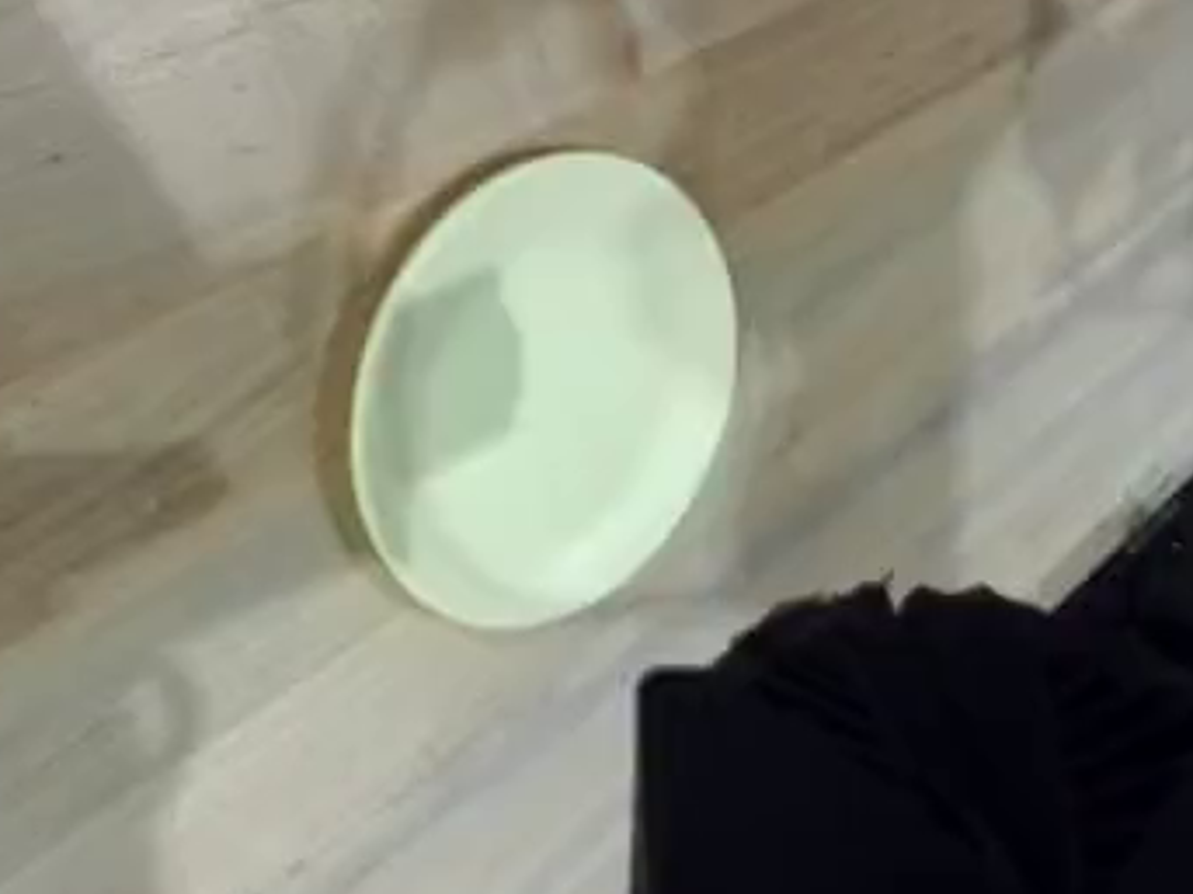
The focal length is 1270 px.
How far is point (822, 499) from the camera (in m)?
0.40
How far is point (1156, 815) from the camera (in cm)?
14.0
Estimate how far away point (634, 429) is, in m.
0.33
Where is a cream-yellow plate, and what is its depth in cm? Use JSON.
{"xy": [540, 391], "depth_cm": 30.1}
